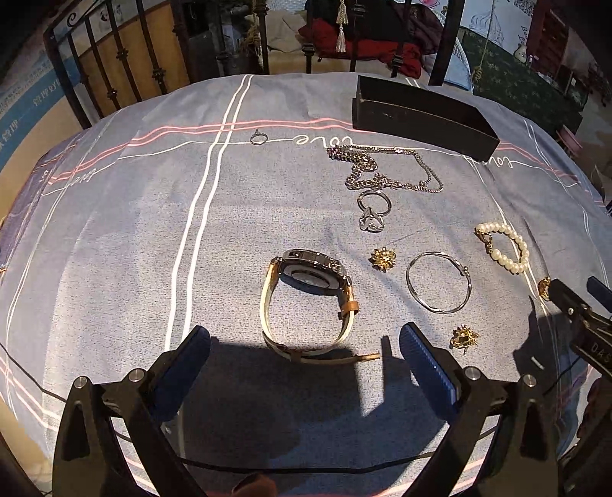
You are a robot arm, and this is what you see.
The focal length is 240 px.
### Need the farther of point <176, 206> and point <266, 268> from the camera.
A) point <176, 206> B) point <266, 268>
A) point <176, 206>

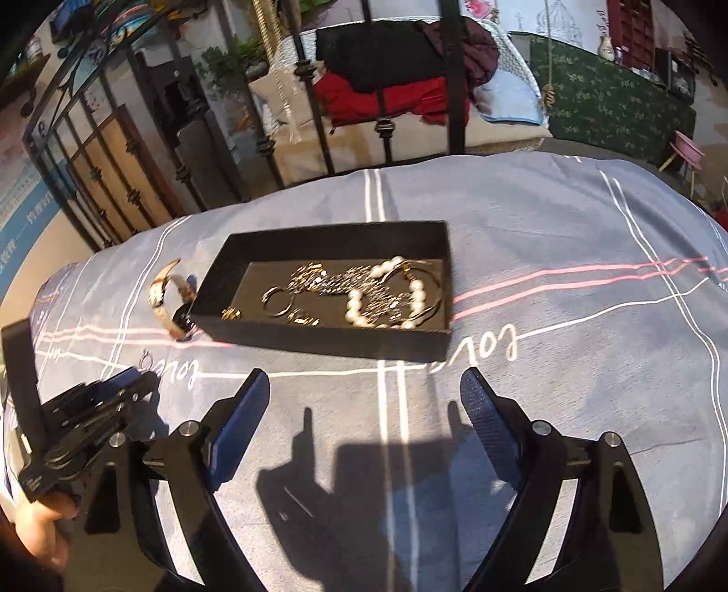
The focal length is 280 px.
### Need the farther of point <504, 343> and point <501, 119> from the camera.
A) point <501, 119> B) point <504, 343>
A) point <501, 119>

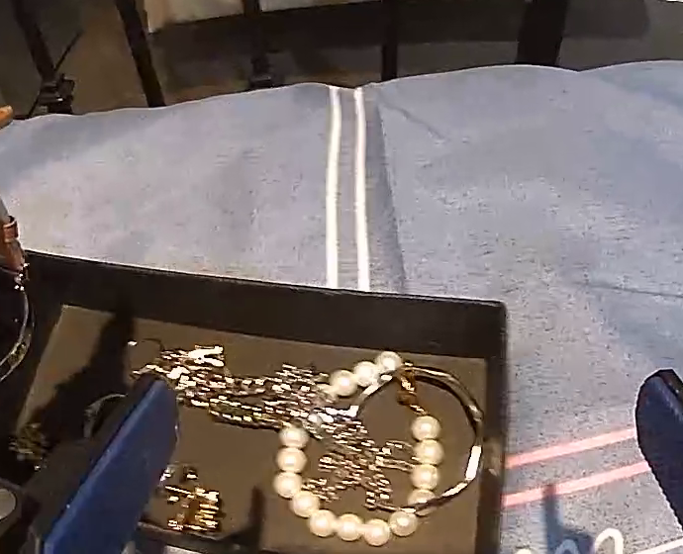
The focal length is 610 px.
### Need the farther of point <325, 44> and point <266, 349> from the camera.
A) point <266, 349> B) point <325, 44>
B) point <325, 44>

